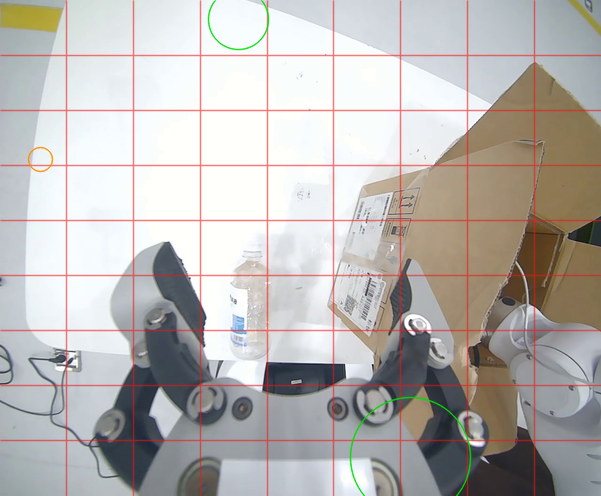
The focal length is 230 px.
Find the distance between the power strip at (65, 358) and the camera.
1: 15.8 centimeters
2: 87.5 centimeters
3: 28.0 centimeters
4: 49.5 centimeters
2
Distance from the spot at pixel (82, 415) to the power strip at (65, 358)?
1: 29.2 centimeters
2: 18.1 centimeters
1
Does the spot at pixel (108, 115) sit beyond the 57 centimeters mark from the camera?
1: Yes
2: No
2
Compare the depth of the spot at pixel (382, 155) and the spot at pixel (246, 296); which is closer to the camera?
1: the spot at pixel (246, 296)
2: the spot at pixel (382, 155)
1
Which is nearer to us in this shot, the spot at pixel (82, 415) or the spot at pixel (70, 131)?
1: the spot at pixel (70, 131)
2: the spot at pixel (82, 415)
1
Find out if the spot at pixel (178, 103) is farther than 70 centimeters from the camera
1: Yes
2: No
2
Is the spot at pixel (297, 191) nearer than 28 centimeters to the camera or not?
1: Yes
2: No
2
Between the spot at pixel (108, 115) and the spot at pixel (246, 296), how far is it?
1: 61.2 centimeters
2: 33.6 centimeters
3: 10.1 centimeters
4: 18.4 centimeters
2
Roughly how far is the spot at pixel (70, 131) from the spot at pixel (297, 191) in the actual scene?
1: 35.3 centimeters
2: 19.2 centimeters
1
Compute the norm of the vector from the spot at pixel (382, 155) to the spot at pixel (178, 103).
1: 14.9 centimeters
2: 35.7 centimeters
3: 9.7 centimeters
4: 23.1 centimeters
2
